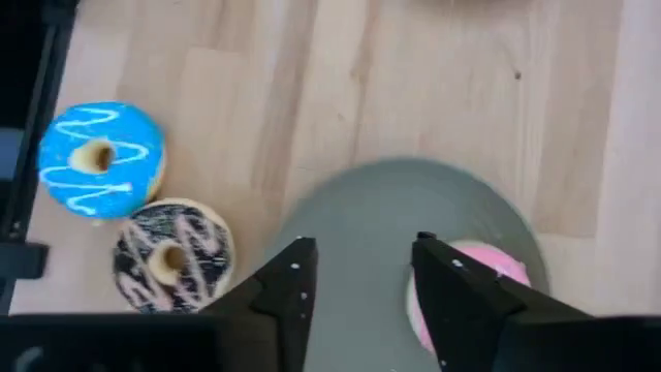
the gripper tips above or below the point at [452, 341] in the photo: above
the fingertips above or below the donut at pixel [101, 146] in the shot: below
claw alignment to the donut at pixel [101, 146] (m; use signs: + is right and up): [-0.174, 0.000]
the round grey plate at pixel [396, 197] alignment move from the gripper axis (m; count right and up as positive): [0.037, -0.040]
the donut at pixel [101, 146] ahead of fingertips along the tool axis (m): 0.133
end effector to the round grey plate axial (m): 0.135
